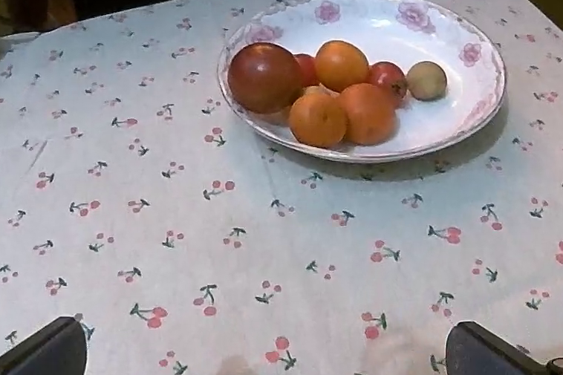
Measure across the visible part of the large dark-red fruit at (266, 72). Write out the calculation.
Real size: about 4.2 cm
Opposite edges: (248, 111), (280, 46)
Size in pixels = sqrt((280 - 248)^2 + (111 - 46)^2) = 72 px
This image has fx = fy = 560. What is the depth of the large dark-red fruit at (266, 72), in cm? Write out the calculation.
Depth = focal length * real size / size in pixels = 560 * 4.2 / 72 = 32.7 cm
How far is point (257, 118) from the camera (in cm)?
32.0
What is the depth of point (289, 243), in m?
0.29
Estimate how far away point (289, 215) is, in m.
0.30
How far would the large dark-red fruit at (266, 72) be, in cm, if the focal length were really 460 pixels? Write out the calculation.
Depth = focal length * real size / size in pixels = 460 * 4.2 / 72 = 26.8 cm
